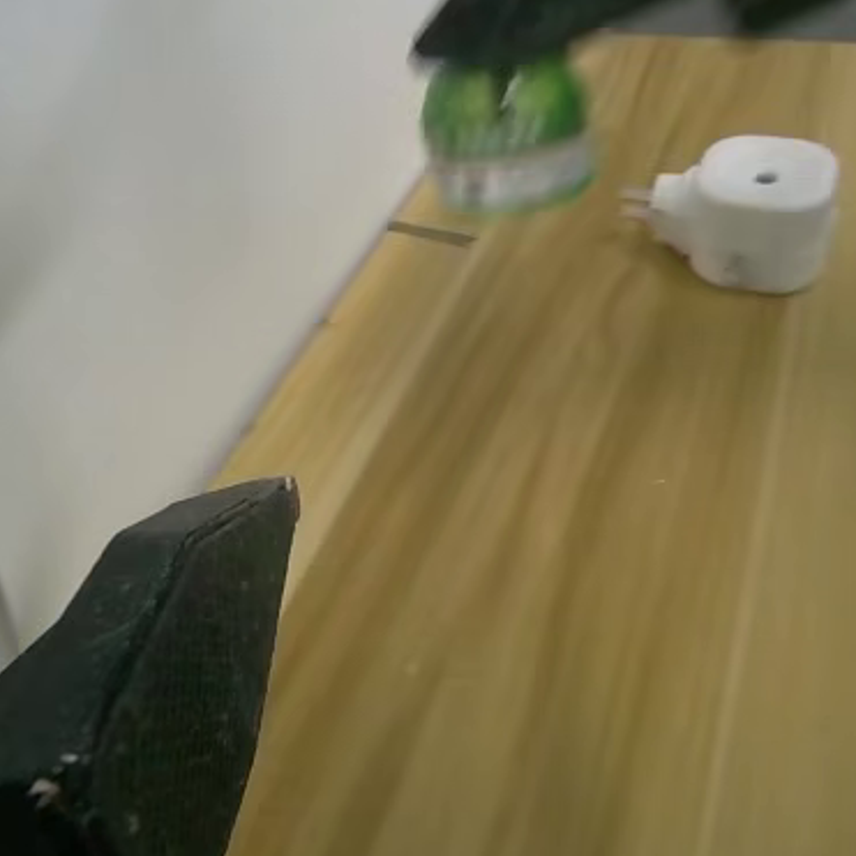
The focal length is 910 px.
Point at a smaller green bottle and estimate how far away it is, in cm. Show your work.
Position in the image: (506, 134)
Endpoints: (426, 143), (585, 129)
Apparent size = sqrt((585 - 426)**2 + (143 - 129)**2) = 160 px
Actual size ~ 4.1 cm
Depth = focal length * actual size / apparent size = 910 * 4.1 / 160 = 23.3 cm
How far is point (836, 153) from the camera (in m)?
0.440
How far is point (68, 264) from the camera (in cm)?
24.8
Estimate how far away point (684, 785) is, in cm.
23.3
